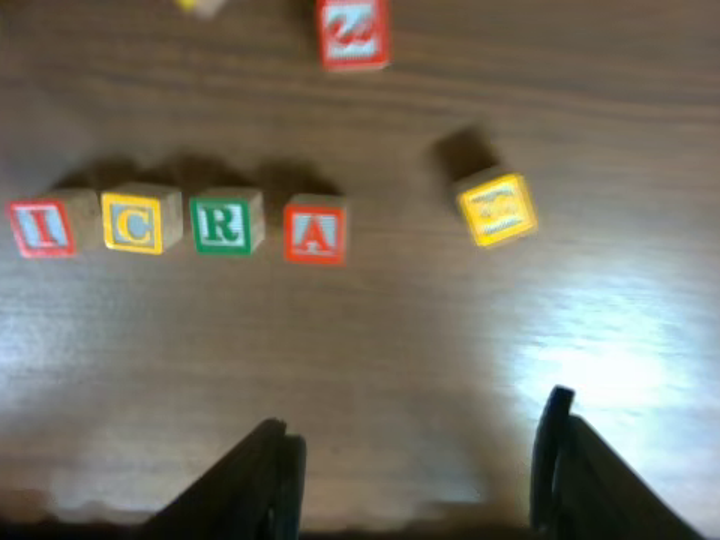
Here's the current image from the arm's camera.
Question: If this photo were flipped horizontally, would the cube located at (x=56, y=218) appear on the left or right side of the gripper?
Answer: right

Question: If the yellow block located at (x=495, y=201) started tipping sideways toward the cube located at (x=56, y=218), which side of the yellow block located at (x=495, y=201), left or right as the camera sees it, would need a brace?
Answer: left

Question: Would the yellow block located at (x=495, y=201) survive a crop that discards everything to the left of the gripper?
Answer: yes

